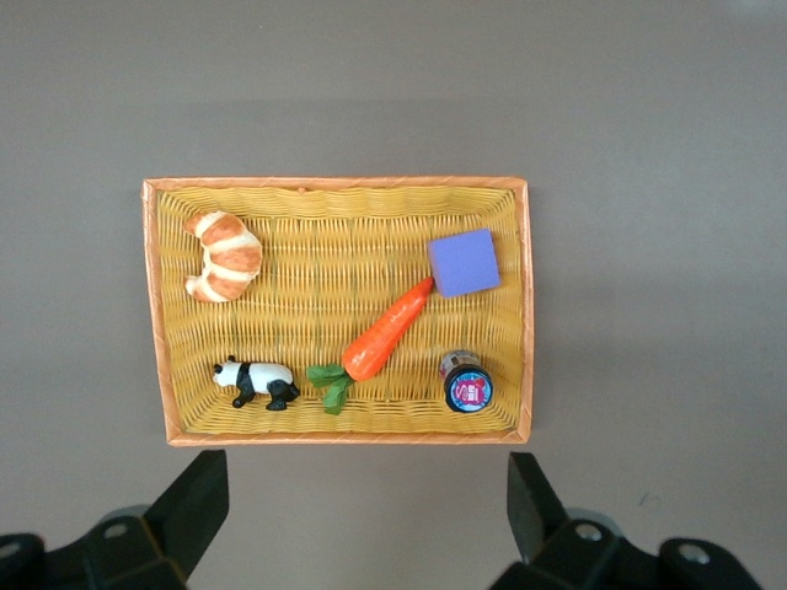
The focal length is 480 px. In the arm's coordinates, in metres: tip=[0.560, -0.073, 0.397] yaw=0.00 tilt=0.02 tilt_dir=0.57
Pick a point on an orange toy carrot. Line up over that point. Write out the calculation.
Orange toy carrot: pixel (367, 355)
Where the gripper would land: (384, 331)
Error right in the image ≈ -0.019 m
Error up in the image ≈ -0.026 m
Image right, in the arm's axes = (cos(yaw), sin(yaw)) = (cos(0.00), sin(0.00)) = (1.000, 0.000)
Image up, in the arm's axes = (-sin(yaw), cos(yaw)) = (0.000, 1.000)
Move = error right × image right + error up × image up = -0.019 × (1.000, 0.000) + (-0.026) × (0.000, 1.000) = (-0.019, -0.026) m
New position = tip + move = (0.560, -0.073) + (-0.019, -0.026) = (0.541, -0.099) m
Distance to move = √((-0.019)² + (-0.026)²) = 0.032 m
Already lined up (within 0.02 m)? 0.032 ≥ 0.02, so no
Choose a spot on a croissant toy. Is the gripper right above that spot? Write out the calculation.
Croissant toy: pixel (234, 251)
Where the gripper would land: (384, 331)
Error right in the image ≈ -0.155 m
Error up in the image ≈ 0.089 m
Image right, in the arm's axes = (cos(yaw), sin(yaw)) = (cos(0.00), sin(0.00)) = (1.000, 0.000)
Image up, in the arm's axes = (-sin(yaw), cos(yaw)) = (0.000, 1.000)
Move = error right × image right + error up × image up = -0.155 × (1.000, 0.000) + 0.089 × (0.000, 1.000) = (-0.155, 0.089) m
New position = tip + move = (0.560, -0.073) + (-0.155, 0.089) = (0.405, 0.016) m
Distance to move = √((-0.155)² + 0.089²) = 0.179 m
Lined up (within 0.02 m)? 0.179 ≥ 0.02, so no
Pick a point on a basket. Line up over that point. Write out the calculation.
Basket: pixel (342, 240)
Where the gripper would land: (384, 331)
Error right in the image ≈ -0.046 m
Error up in the image ≈ 0.101 m
Image right, in the arm's axes = (cos(yaw), sin(yaw)) = (cos(0.00), sin(0.00)) = (1.000, 0.000)
Image up, in the arm's axes = (-sin(yaw), cos(yaw)) = (0.000, 1.000)
Move = error right × image right + error up × image up = -0.046 × (1.000, 0.000) + 0.101 × (0.000, 1.000) = (-0.046, 0.101) m
New position = tip + move = (0.560, -0.073) + (-0.046, 0.101) = (0.514, 0.028) m
Distance to move = √((-0.046)² + 0.101²) = 0.111 m
Already lined up (within 0.02 m)? 0.111 ≥ 0.02, so no
